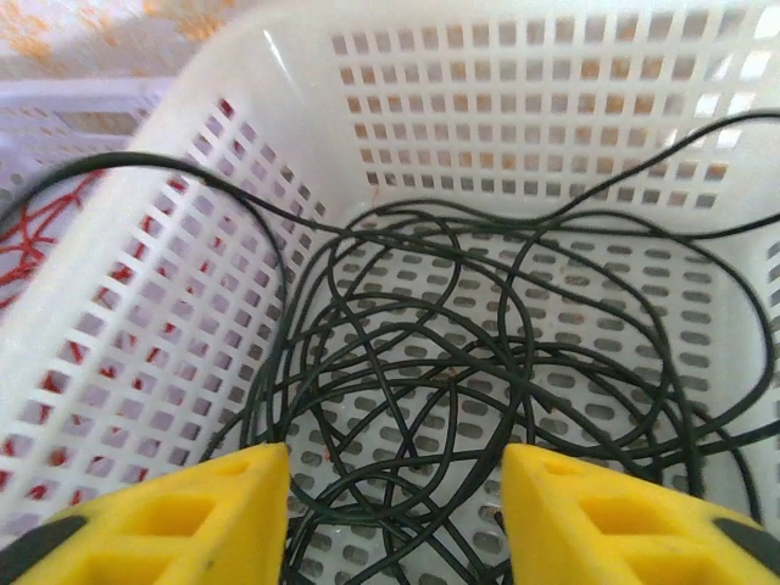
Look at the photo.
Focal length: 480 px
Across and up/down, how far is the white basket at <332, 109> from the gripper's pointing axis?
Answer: The gripper should go 0.031 m to the left and 0.050 m up.
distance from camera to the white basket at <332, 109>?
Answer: I'd say 0.228 m.
